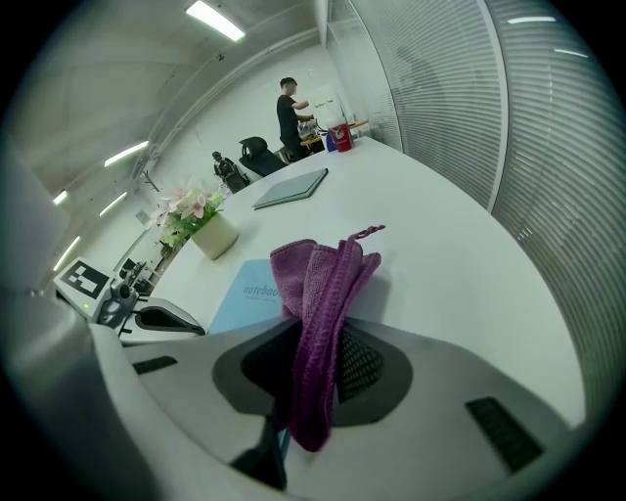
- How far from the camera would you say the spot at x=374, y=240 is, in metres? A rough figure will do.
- About 0.17 metres.
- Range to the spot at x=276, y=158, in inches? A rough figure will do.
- About 49 inches.
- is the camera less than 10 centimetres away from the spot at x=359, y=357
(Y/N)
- Y.
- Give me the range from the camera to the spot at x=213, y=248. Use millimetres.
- About 307 millimetres.
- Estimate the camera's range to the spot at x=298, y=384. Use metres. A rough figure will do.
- About 0.08 metres.
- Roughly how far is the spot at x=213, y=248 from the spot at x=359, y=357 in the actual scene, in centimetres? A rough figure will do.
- About 36 centimetres.
